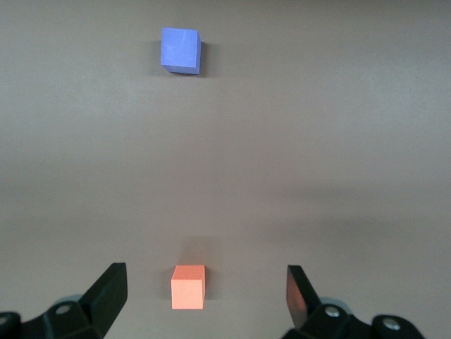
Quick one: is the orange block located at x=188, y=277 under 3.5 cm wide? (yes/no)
No
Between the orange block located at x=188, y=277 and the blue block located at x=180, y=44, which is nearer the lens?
blue block
